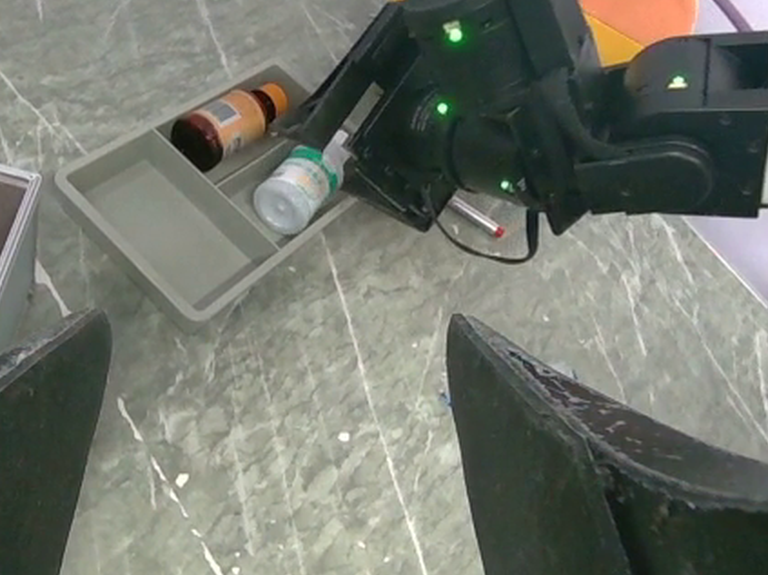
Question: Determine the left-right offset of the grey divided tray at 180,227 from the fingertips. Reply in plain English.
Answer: The lateral move that lines the hand up with the grey divided tray at 180,227 is 9.6 cm to the left.

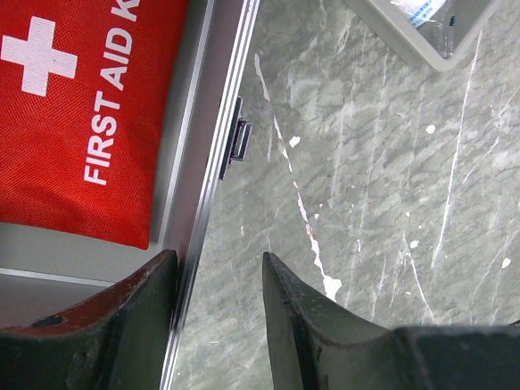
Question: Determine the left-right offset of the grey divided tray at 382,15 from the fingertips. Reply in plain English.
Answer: The lateral move that lines the hand up with the grey divided tray at 382,15 is 9.8 cm to the right.

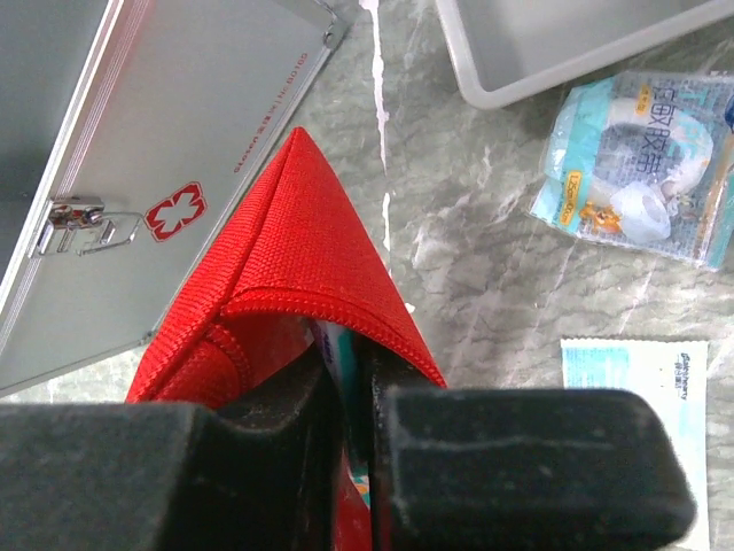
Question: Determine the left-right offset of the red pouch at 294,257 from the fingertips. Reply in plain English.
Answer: The lateral move that lines the hand up with the red pouch at 294,257 is 1.4 cm to the left.

